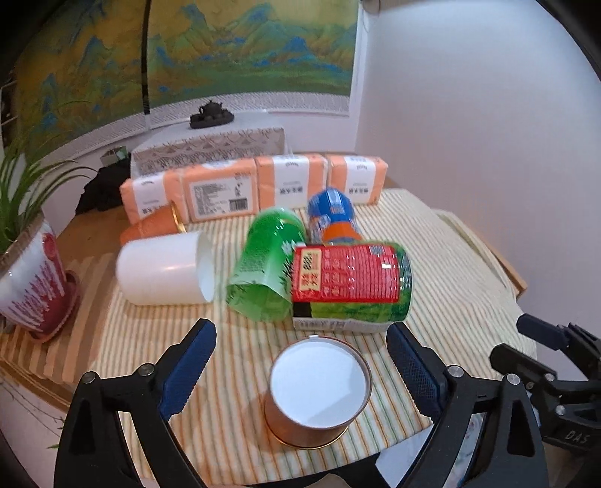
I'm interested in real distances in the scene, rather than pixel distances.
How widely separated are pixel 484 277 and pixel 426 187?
96.8 cm

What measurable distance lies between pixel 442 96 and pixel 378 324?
3.931ft

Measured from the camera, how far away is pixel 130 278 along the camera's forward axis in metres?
0.178

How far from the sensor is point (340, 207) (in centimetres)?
27.7

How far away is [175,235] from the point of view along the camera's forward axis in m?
0.203

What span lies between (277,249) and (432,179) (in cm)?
112.4

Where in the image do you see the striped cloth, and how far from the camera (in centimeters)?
(450,285), 27.1 centimeters

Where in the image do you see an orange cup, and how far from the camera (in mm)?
(154,225), 237 mm

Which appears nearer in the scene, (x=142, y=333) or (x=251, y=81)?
(x=142, y=333)

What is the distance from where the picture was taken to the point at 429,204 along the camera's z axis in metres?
1.076

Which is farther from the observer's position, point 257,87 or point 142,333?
point 257,87

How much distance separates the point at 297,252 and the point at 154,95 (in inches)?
68.56

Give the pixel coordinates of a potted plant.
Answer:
[30,274]

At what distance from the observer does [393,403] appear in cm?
16.1

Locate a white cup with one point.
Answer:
[165, 268]

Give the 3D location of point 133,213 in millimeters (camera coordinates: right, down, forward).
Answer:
(-271, -68, 295)

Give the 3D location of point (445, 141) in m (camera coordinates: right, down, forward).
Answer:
(0.692, -0.549, 0.859)

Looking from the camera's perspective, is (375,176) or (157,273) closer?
(157,273)

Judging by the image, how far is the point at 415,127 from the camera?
1.030 metres

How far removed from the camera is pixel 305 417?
0.295ft

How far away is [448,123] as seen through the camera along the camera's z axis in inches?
31.51

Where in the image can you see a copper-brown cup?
(317, 390)
